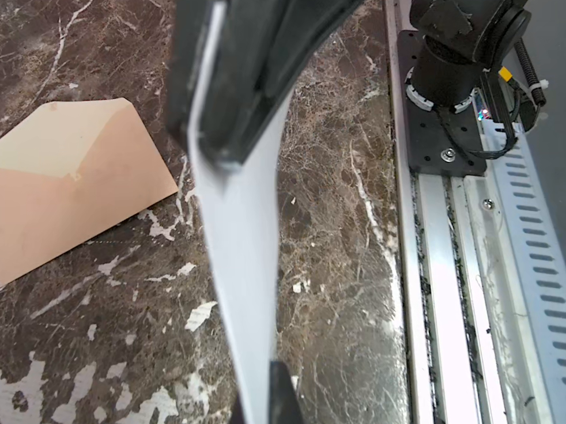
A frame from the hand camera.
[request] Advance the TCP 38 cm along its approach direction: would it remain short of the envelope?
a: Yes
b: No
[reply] b: No
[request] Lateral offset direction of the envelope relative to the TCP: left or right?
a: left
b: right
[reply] a: left
